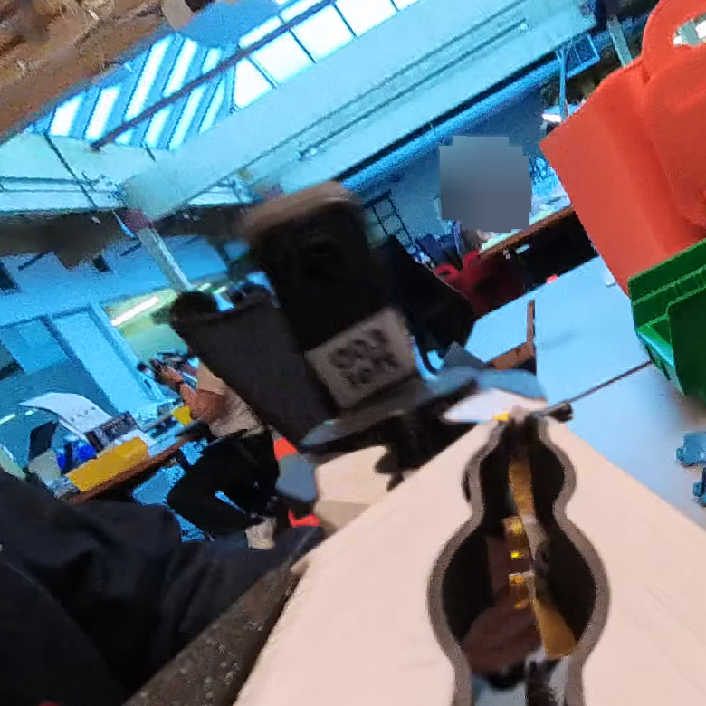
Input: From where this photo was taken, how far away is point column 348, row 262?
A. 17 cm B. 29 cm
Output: B. 29 cm
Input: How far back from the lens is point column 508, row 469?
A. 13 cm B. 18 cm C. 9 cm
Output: A. 13 cm
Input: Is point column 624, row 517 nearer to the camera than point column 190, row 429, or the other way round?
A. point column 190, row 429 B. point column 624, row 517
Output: B. point column 624, row 517
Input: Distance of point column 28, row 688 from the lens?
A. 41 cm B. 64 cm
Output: A. 41 cm
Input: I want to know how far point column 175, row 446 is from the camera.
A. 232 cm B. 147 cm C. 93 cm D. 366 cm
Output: D. 366 cm
